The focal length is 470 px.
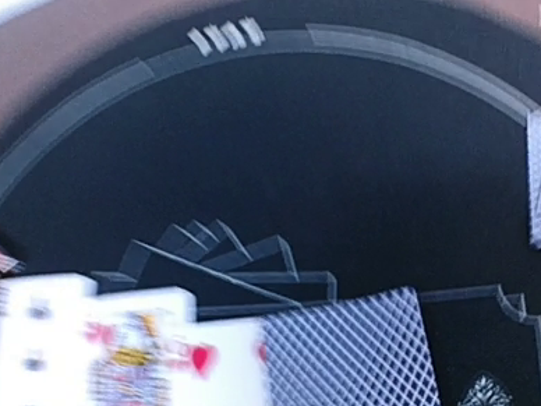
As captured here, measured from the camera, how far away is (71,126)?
0.910 feet

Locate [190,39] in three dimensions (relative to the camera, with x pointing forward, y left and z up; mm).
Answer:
(282, 51, 101)

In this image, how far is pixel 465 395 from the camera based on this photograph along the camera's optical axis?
0.152 meters

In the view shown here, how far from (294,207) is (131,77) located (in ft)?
0.479

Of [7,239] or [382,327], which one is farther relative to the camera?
[7,239]

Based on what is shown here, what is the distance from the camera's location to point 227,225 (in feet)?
0.698

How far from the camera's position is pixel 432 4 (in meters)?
0.241

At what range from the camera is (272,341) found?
0.182 m

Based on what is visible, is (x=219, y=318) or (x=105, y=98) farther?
(x=105, y=98)

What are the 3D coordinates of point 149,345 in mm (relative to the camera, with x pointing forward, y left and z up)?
(196, 53, -61)

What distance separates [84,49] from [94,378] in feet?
0.764

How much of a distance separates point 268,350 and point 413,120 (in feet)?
0.398

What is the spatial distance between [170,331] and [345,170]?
10.4cm

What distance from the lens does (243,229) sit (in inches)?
8.25

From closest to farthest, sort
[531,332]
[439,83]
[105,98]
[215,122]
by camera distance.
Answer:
[531,332]
[439,83]
[215,122]
[105,98]

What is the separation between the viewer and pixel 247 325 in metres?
0.188

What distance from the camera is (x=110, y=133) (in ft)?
0.863

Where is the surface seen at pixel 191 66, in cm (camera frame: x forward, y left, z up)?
(26.9, 4.7, 8.0)

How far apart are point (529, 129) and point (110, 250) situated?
0.680 ft

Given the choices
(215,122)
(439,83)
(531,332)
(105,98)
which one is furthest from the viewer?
(105,98)

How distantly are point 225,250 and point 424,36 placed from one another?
0.150 meters

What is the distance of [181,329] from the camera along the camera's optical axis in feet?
0.641

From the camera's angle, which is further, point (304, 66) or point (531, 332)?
point (304, 66)
